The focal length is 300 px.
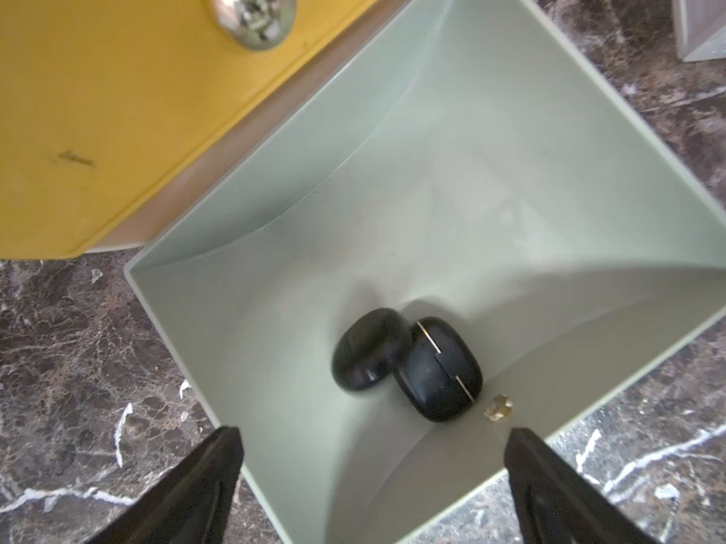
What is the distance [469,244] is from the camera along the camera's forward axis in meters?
0.20

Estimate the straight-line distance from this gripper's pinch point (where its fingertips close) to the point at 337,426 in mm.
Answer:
109

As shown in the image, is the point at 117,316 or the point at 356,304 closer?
the point at 356,304

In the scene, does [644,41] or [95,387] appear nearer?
[644,41]

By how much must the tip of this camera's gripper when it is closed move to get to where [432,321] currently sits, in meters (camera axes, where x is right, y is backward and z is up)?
(0.038, -0.086, 0.022)

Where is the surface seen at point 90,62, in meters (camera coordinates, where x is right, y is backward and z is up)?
(-0.061, -0.071, 0.044)

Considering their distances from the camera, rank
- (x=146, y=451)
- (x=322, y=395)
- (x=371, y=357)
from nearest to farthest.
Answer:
(x=371, y=357)
(x=322, y=395)
(x=146, y=451)

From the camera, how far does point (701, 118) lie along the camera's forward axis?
186 mm

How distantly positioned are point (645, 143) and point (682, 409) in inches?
6.78

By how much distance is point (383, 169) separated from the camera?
0.664 feet

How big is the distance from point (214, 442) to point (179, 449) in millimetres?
175

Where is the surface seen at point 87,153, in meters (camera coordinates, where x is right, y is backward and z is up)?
(-0.074, -0.084, 0.030)

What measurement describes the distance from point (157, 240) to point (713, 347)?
1.035 feet

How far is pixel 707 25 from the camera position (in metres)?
0.17

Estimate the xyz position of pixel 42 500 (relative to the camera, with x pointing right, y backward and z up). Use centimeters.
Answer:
(-23.3, -23.0, -15.6)

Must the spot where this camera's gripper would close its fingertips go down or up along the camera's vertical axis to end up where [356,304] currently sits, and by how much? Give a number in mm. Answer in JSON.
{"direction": "up", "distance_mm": 29}

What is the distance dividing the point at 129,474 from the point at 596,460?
0.32m

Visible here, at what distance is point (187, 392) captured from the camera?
21.9cm

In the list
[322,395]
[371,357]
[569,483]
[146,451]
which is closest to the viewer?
[569,483]

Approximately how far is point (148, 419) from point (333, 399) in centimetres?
13.7

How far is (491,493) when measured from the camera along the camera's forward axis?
0.19 m

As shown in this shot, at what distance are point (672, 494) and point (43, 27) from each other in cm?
33.2

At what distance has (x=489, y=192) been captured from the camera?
0.19 m

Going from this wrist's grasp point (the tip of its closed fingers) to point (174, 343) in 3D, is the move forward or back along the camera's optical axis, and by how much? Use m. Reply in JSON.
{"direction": "forward", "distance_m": 0.046}

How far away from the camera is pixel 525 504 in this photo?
3.12 inches

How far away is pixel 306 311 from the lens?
20.5cm
